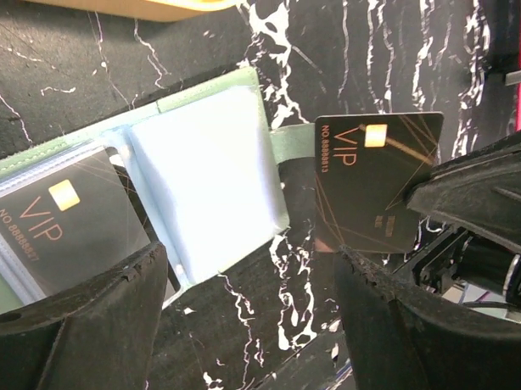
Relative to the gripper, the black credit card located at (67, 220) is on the left.
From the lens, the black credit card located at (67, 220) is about 6 inches away.
